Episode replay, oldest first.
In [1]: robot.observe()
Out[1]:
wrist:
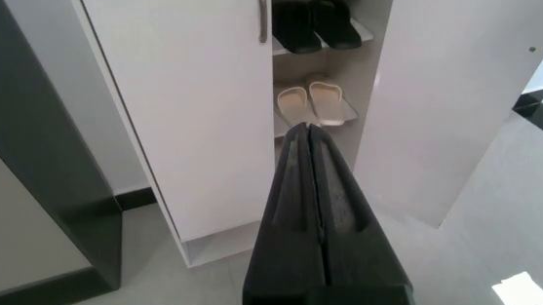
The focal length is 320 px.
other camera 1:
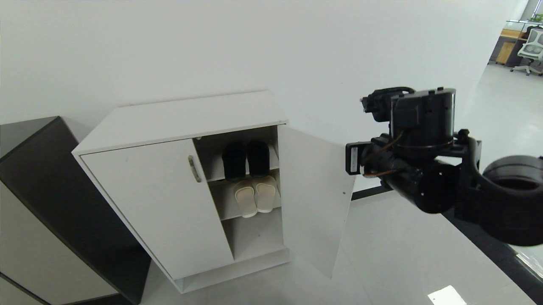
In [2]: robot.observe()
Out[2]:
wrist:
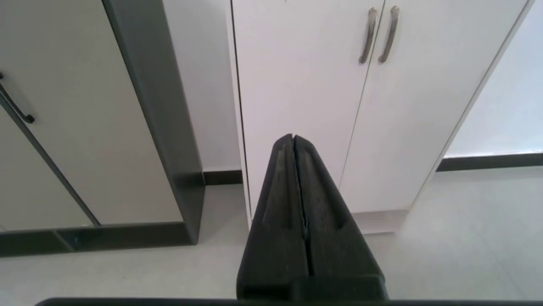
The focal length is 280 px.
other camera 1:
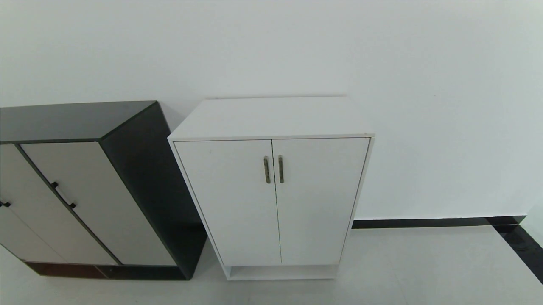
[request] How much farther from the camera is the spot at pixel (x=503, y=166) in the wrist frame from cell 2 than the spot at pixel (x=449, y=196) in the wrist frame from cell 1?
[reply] 518mm
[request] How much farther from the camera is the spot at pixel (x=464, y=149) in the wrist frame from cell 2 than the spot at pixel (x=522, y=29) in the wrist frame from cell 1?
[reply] 780mm
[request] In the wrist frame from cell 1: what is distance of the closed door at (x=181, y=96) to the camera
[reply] 598mm
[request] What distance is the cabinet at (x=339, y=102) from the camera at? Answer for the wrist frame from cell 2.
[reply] 655mm
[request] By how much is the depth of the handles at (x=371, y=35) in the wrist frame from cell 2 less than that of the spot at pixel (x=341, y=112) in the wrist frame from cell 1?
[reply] 387mm
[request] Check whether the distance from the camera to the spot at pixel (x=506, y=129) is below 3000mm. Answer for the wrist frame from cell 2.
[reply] yes
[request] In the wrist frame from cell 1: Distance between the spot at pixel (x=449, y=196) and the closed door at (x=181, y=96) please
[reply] 713mm
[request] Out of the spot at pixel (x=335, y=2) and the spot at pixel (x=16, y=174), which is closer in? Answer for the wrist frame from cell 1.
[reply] the spot at pixel (x=16, y=174)
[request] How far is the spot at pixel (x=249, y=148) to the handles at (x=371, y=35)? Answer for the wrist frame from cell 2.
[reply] 378mm
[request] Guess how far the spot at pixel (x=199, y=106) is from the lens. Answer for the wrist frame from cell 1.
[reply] 628mm
